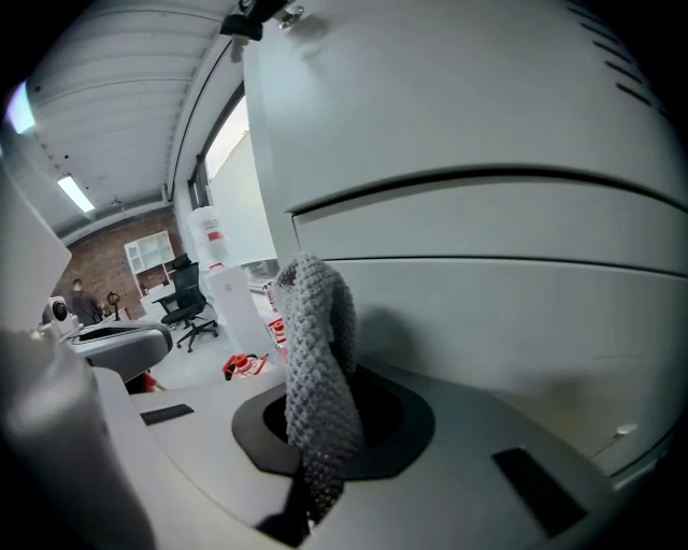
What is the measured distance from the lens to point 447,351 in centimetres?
7.4

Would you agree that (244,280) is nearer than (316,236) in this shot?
No

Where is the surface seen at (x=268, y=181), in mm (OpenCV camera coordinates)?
(-51, -66, 95)

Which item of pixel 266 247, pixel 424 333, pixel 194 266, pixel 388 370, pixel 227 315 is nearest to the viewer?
pixel 424 333

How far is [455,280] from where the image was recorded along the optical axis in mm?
60

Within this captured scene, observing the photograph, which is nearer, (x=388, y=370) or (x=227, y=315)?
(x=388, y=370)

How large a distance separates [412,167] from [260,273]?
2.160 metres

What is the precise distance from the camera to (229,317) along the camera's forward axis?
1051 mm

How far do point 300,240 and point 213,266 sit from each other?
4.298ft

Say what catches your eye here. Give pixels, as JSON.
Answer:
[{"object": "cloth", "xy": [317, 377]}]

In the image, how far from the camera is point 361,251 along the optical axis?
0.262 feet

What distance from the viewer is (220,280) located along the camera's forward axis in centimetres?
100.7

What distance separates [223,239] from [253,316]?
652mm

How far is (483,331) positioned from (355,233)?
0.078m

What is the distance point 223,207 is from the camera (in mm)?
1633

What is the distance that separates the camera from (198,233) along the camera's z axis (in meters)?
0.926

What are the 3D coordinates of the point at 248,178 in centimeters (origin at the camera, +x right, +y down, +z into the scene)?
(-83.3, -87.0, 117.5)

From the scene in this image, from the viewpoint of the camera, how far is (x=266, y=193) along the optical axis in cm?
10.1
